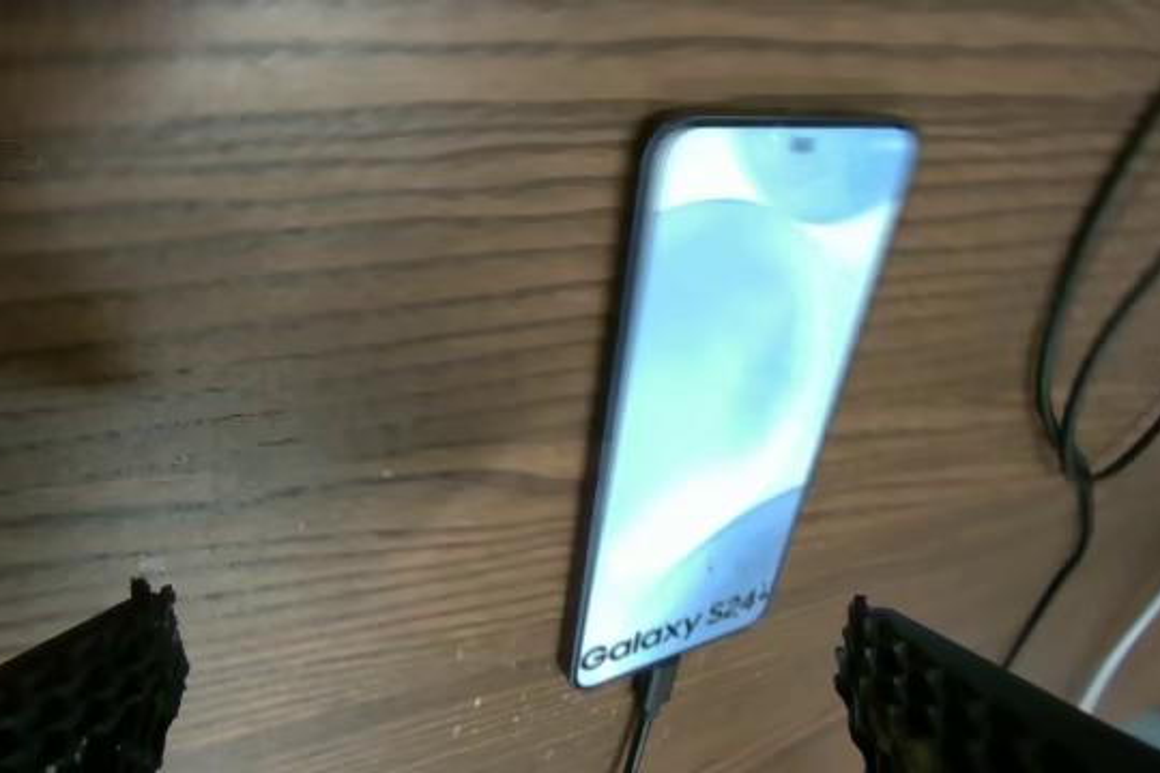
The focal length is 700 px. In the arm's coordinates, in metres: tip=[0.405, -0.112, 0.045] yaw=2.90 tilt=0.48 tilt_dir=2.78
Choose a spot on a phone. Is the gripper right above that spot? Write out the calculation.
Phone: at (770, 194)
Spot straight below the gripper: (383, 432)
Error right in the image ≈ 0.084 m
Error up in the image ≈ 0.041 m
Image right, in the arm's axes = (cos(yaw), sin(yaw)) = (cos(2.90), sin(2.90)) = (-0.971, 0.239)
Image up, in the arm's axes = (-sin(yaw), cos(yaw)) = (-0.239, -0.971)
Move = error right · image right + error up · image up = 0.084 · (-0.971, 0.239) + 0.041 · (-0.239, -0.971) = (-0.091, -0.020) m
Goal = tip + move = (0.405, -0.112) + (-0.091, -0.020) = (0.314, -0.132) m
Distance to move = √((-0.091)² + (-0.020)²) = 0.093 m
Lined up (within 0.02 m)? 0.093 ≥ 0.02, so no
